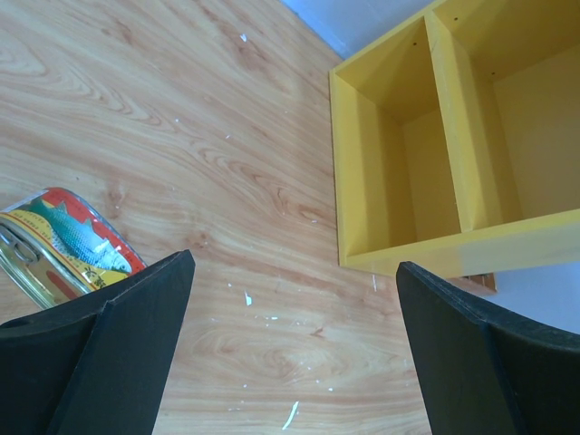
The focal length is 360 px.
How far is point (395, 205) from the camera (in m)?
0.65
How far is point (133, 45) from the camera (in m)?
0.36
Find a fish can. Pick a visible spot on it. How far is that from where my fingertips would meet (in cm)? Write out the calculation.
Where the fingertips would meet: pixel (293, 264), depth ≈ 14.9 cm
Fish can: pixel (68, 249), depth ≈ 21.9 cm
Forward = object depth − fingertip depth = 21.9 − 14.9 = 7.0 cm
Right of the fingertips ≈ -14.1 cm
Down from the fingertips ≈ 0.0 cm
Straight-line distance = √(forward² + right² + down²) = √(7.0² + (-14.1)² + 0.0²) = 15.7 cm
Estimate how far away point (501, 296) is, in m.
0.83
